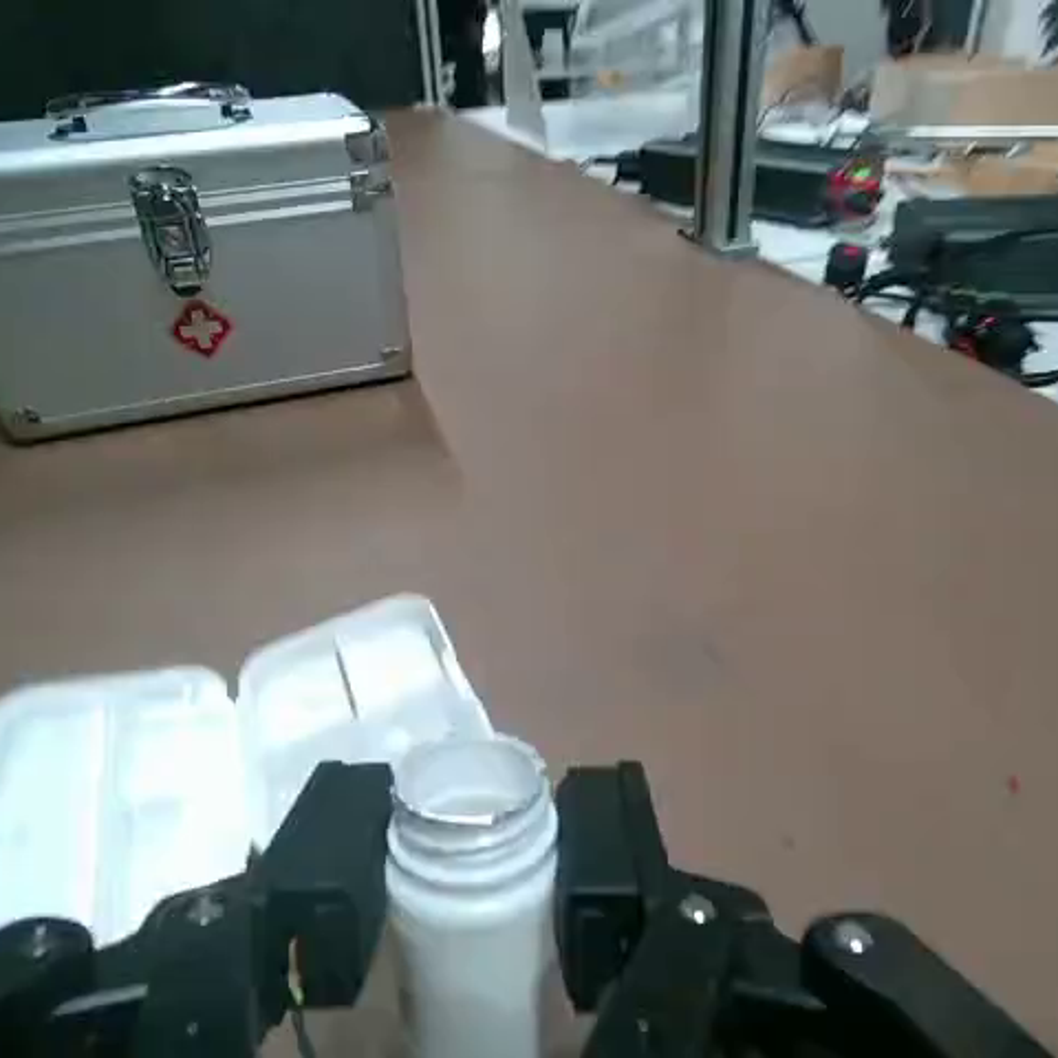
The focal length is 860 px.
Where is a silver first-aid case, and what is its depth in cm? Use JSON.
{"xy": [166, 252], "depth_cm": 46.6}
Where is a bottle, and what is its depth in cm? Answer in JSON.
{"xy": [470, 869], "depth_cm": 11.9}
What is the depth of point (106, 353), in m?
0.489
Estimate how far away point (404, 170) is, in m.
1.171
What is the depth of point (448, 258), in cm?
79.7
